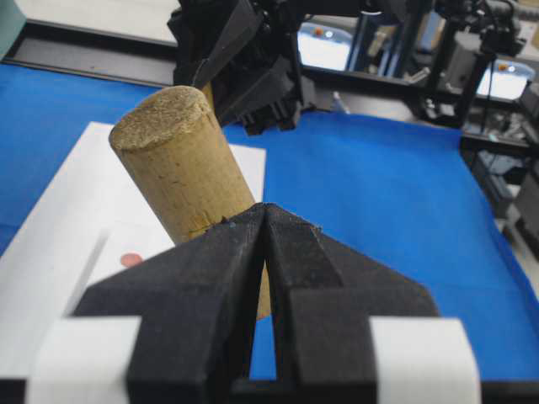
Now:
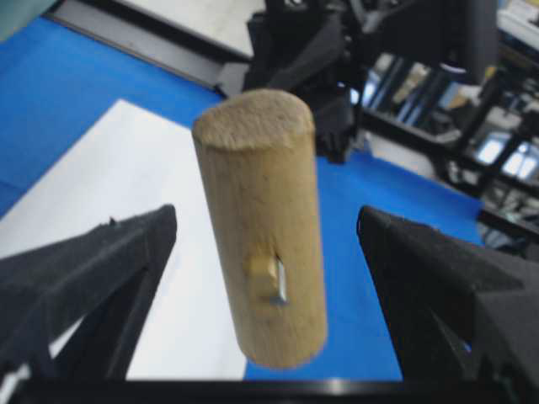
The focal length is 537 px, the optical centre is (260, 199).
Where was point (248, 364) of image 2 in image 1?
hidden
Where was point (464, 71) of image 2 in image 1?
[380, 12]
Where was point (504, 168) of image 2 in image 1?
[477, 91]
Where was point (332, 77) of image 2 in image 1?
[259, 52]
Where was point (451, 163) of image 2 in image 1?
[428, 100]
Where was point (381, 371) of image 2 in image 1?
hidden
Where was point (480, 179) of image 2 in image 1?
[456, 109]
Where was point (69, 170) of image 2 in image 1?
[55, 198]
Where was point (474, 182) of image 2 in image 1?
[452, 112]
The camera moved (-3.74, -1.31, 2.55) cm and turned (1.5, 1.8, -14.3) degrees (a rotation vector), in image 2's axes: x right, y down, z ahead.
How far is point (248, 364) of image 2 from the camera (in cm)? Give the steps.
In image 1: hidden, so can't triangulate
Estimated depth ≈ 41.5 cm
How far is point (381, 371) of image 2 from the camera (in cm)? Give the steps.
In image 1: hidden, so can't triangulate
Estimated depth ≈ 46.8 cm
